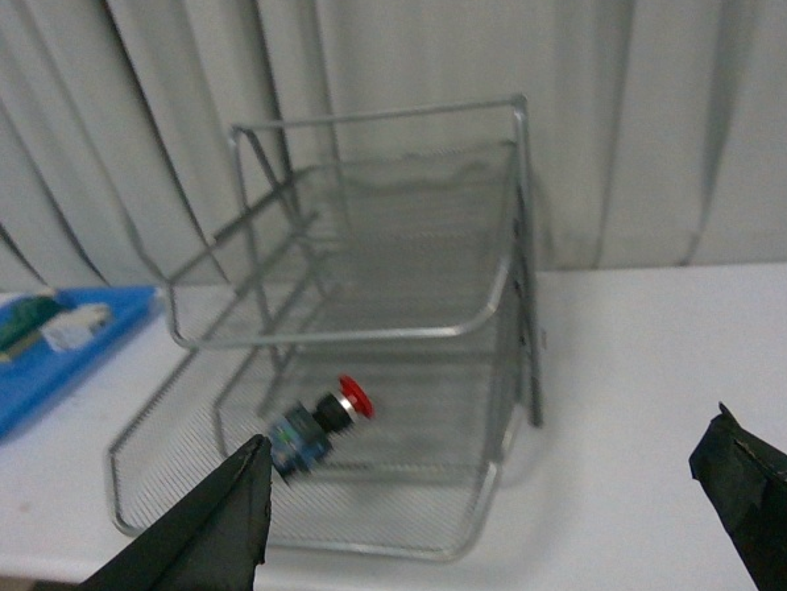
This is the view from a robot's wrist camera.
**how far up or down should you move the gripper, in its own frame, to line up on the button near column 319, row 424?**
The gripper's vertical error to the button near column 319, row 424, expressed in its own frame, is 17.4 cm down.

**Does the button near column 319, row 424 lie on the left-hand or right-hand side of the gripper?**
Aligning the TCP with the button near column 319, row 424 requires a shift to the left.

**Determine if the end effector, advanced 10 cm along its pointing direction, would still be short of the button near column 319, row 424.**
yep

